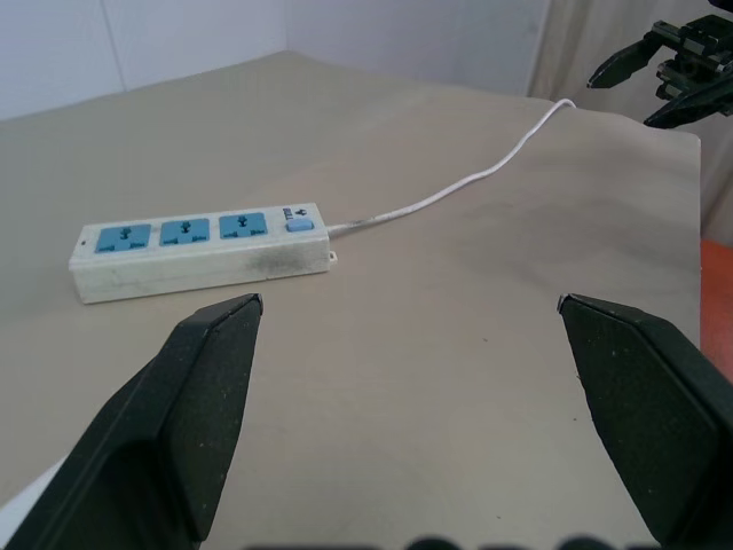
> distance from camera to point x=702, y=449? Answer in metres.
0.061 metres.
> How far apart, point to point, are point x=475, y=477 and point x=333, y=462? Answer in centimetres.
7.0 centimetres.
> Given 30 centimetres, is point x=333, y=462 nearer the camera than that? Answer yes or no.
Yes.
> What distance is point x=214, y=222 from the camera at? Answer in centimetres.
33.1 centimetres.
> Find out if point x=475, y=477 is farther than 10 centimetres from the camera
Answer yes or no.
Yes.
